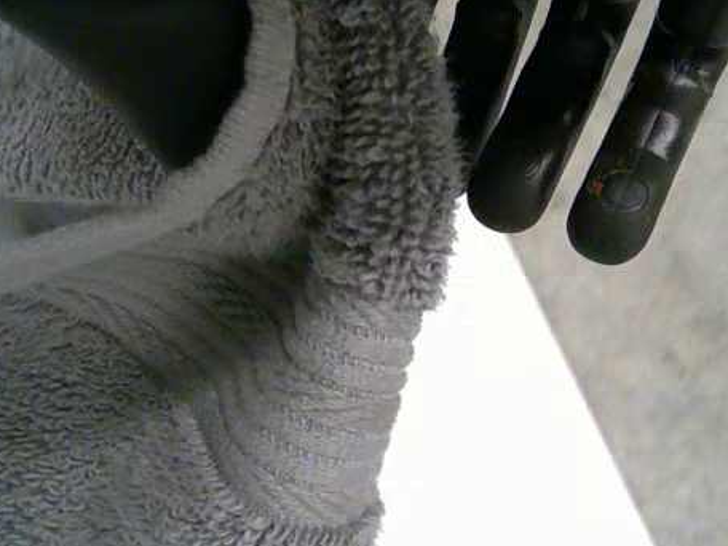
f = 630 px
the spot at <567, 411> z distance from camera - 64.3 cm
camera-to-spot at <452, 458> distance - 47.2 cm
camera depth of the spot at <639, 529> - 65.8 cm
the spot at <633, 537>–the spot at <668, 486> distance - 6.5 cm
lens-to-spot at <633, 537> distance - 63.9 cm
